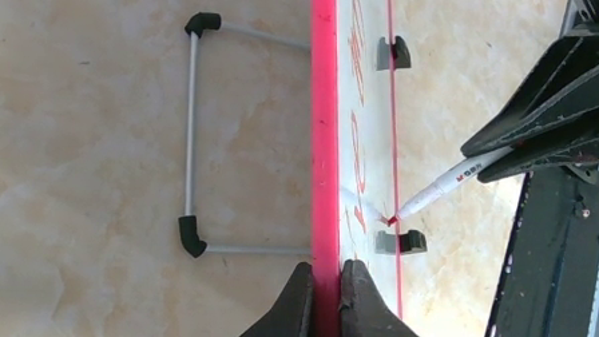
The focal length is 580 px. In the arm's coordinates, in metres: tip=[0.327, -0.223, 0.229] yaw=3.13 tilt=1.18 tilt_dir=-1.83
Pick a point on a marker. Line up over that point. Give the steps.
Marker: pixel (472, 166)
Going straight down, the gripper lands at: (141, 314)
Offset right in the picture: about 0.137 m
Offset up in the picture: about 0.076 m
Picture right, in the arm's axes = (cos(yaw), sin(yaw)) = (cos(3.13), sin(3.13)) = (-1.000, 0.012)
Picture up, in the arm's axes = (-sin(yaw), cos(yaw)) = (-0.012, -1.000)
Move = offset right * picture right + offset up * picture up = 0.137 * (-1.000, 0.012) + 0.076 * (-0.012, -1.000) = (-0.138, -0.074) m
Target = tip + move = (0.327, -0.223) + (-0.138, -0.074) = (0.189, -0.297) m
Distance to move = sqrt((-0.138)^2 + (-0.074)^2) = 0.157 m
Lined up to begin with (within 0.02 m)? 0.157 >= 0.02, so no
